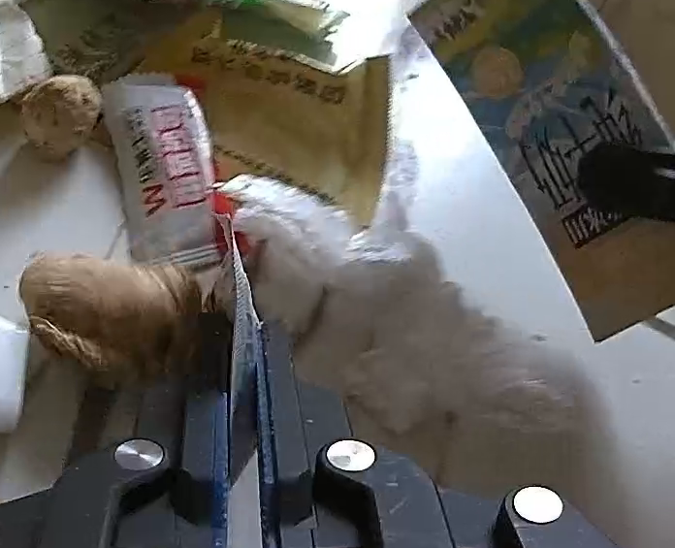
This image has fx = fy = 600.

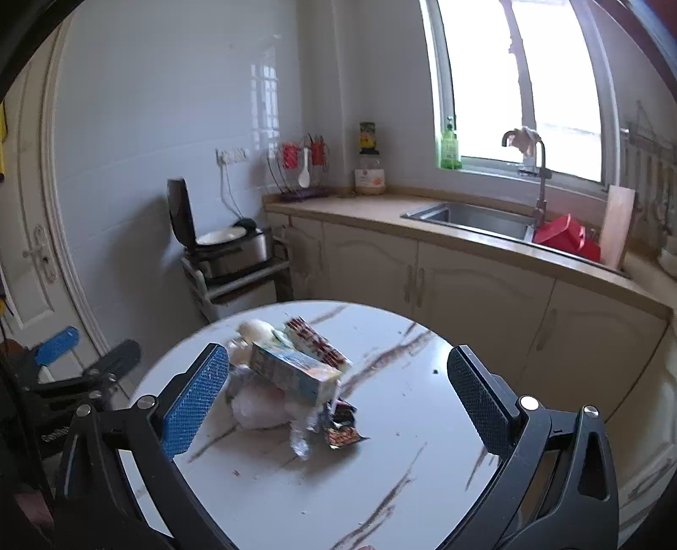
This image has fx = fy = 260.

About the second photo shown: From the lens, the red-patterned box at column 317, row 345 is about 370mm away.
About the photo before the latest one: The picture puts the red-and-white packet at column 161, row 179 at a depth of 197mm.
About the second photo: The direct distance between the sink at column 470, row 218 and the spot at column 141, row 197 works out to 1364mm.
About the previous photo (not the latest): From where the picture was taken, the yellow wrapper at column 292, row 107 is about 237mm away.
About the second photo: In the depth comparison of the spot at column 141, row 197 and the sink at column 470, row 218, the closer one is the spot at column 141, row 197.
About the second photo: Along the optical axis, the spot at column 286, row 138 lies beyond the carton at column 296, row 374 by 923mm.
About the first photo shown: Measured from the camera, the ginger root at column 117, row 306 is 134mm away.
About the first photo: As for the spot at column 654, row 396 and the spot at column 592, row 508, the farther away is the spot at column 654, row 396.
